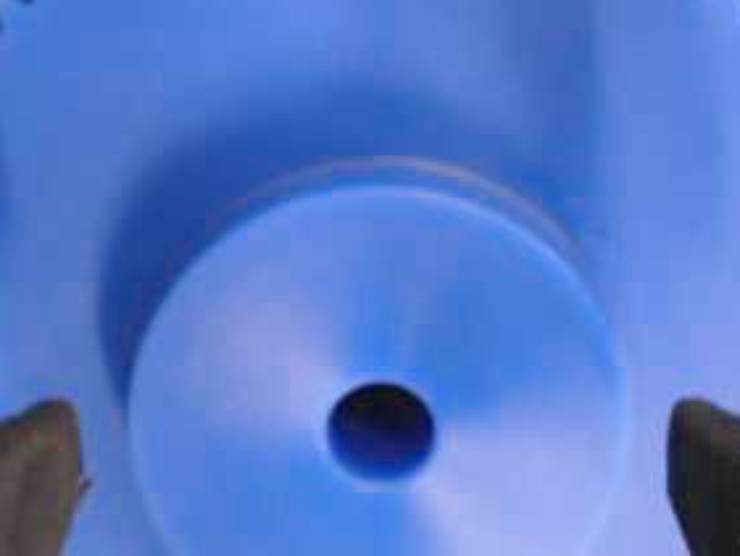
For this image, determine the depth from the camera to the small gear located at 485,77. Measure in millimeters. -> 180 mm
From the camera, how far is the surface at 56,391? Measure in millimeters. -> 188 mm
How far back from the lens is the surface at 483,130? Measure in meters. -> 0.181 m
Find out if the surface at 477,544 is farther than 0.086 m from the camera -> yes
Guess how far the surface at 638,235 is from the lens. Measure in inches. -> 7.3 in
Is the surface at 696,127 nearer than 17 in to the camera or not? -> yes
